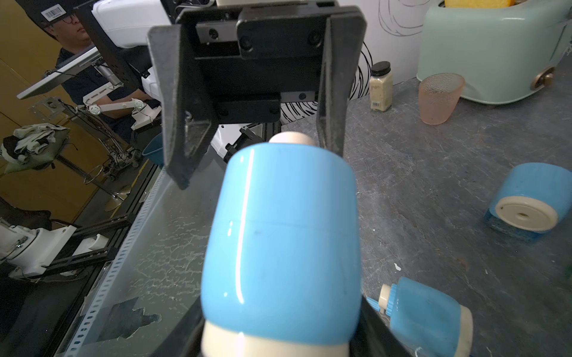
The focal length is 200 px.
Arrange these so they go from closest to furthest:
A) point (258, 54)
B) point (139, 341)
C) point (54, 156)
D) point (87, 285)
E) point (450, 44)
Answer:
point (258, 54), point (139, 341), point (450, 44), point (87, 285), point (54, 156)

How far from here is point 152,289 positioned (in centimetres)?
45.0

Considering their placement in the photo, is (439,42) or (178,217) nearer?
(439,42)

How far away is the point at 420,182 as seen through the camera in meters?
0.378

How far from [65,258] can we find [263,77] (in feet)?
2.843

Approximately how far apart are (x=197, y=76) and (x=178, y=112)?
0.138 ft

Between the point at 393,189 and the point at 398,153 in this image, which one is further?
the point at 398,153

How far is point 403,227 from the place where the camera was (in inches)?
13.41

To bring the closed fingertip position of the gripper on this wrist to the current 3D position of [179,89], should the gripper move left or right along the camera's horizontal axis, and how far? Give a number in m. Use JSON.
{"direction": "left", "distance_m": 0.051}

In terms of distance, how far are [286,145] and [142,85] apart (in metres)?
0.430

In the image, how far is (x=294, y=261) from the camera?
0.053m

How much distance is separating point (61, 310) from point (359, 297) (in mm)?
822

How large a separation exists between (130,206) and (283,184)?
2.813 ft

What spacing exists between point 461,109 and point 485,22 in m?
0.153

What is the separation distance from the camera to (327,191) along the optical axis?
6.3cm

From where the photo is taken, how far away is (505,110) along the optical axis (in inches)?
15.94

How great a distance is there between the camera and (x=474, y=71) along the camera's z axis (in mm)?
401

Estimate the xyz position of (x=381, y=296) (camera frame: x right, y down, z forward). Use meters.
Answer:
(0.122, 0.133, 0.239)

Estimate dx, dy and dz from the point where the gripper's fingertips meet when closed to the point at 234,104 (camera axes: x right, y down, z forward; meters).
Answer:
(-0.035, -0.102, 0.054)

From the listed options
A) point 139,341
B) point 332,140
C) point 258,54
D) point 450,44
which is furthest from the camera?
point 450,44

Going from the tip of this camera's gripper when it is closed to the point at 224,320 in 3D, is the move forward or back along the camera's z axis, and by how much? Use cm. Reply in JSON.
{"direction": "back", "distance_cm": 4.3}

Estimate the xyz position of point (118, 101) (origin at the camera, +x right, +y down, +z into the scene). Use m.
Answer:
(-0.889, -0.389, 1.095)

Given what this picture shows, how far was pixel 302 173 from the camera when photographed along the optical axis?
63 mm

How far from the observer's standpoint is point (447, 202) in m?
0.340

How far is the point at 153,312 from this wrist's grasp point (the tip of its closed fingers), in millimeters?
465

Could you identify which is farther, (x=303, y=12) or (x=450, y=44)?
(x=450, y=44)

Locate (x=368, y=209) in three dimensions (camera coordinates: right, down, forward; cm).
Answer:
(17.1, 5.7, 38.3)
